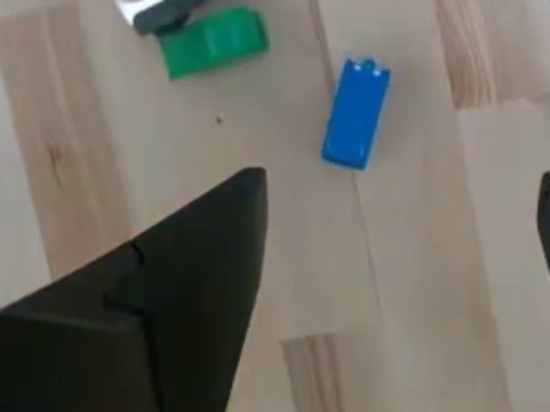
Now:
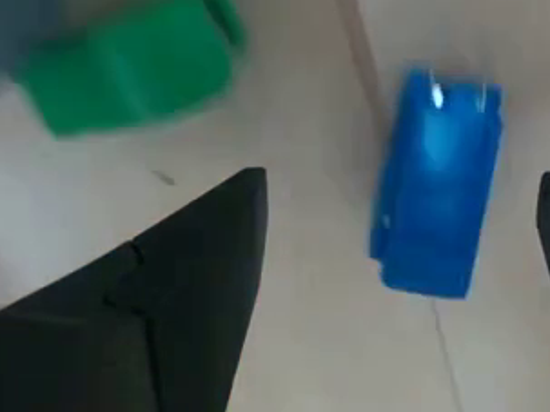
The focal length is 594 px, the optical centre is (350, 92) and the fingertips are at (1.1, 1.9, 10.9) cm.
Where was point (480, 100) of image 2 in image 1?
[378, 70]
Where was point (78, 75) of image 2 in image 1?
[189, 42]
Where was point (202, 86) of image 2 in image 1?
[246, 45]
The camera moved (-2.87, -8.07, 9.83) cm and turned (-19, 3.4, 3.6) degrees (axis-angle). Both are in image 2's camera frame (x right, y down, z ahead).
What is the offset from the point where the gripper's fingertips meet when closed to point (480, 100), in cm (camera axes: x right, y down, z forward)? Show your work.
Same point in image 1: (378, 70)
Lens distortion: small
With the camera's turn undone = (378, 70) rotated by (19, -3.4, -3.6) degrees = (335, -138)
Disparity in y = -138 - 100 = -238 px
Pixels from centre = -138 - 92 = -230 px
Depth = (focal length * move down - pixels from centre * move ahead) / disparity = (594 * (-8.07) - (-230) * 9.83) / (-238) = (-4793.58 - (-2260.9)) / (-238) = -2532.68 / (-238) = 10.6 cm
Right of the camera = (x - centre x) * depth / focal length = (480 - 350) * 10.6 / 594 = 2.3 cm
Down from the camera = (y - centre y) * depth / focal length = (100 - 92) * 10.6 / 594 = 0.1 cm
From the fingertips = (right, down, depth) - fingertips = (2.3, 0.1, 10.6) - (1.1, 1.9, 10.9) = (1.2, -1.8, -0.3) cm
If I closed now, would that point be between the fingertips? maybe
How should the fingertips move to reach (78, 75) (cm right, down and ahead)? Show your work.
Same point in image 1: (189, 42)
Lens distortion: small
With the camera's turn undone = (189, 42) rotated by (19, -3.4, -3.6) degrees = (125, -160)
Disparity in y = -160 - 75 = -235 px
Pixels from centre = -160 - 92 = -252 px
Depth = (focal length * move down - pixels from centre * move ahead) / disparity = (594 * (-8.07) - (-252) * 9.83) / (-235) = (-4793.58 - (-2477.16)) / (-235) = -2316.42 / (-235) = 9.9 cm
Right of the camera = (x - centre x) * depth / focal length = (78 - 350) * 9.9 / 594 = -4.5 cm
Down from the camera = (y - centre y) * depth / focal length = (75 - 92) * 9.9 / 594 = -0.3 cm
From the fingertips = (right, down, depth) - fingertips = (-4.5, -0.3, 9.9) - (1.1, 1.9, 10.9) = (-5.6, -2.2, -1.0) cm
If I closed now, would that point be between the fingertips? no
